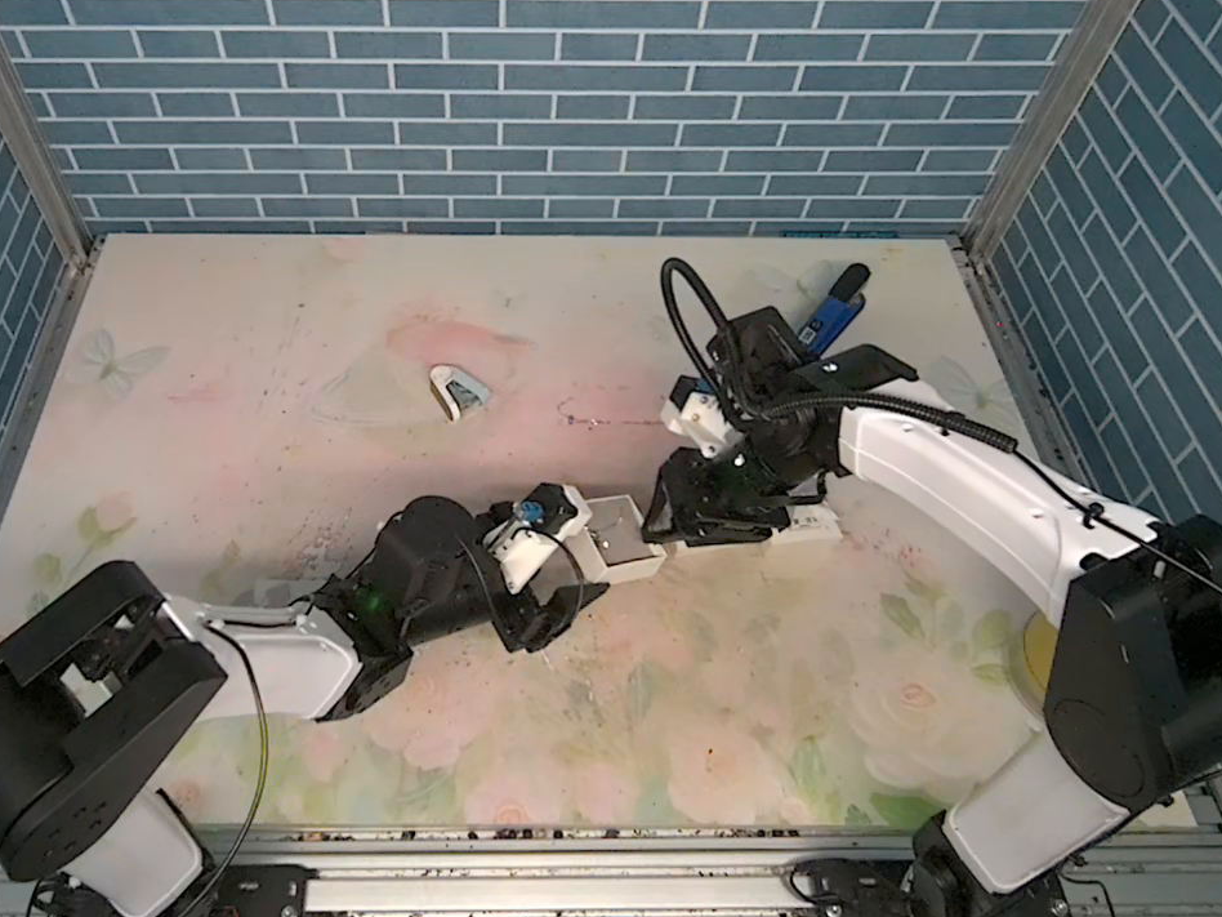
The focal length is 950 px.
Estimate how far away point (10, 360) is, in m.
1.12
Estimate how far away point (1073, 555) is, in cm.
48.5
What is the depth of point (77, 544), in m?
0.96
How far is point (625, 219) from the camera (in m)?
1.26
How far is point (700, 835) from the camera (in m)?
0.82
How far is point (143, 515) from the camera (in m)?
0.98
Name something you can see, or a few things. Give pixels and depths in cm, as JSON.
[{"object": "blue black stapler", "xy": [844, 302], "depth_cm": 111.9}, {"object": "aluminium front rail", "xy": [1200, 907], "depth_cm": 77.4}]
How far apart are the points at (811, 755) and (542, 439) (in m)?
0.41
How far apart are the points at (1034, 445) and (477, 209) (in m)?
0.71
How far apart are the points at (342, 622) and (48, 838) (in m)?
0.26
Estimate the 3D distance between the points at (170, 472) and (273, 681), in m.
0.50
